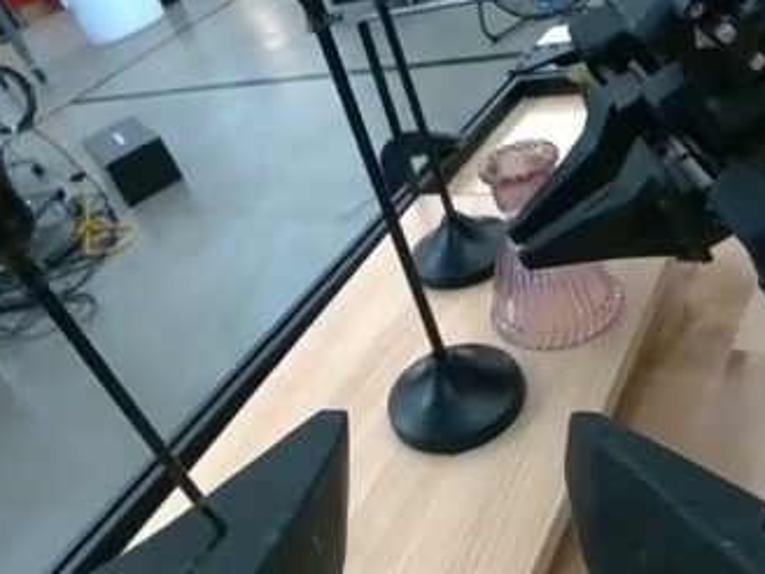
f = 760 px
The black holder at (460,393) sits 24.8 cm from the gripper's fingertips.
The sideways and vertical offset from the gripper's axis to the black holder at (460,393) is 2.1 cm to the right and 10.3 cm down.
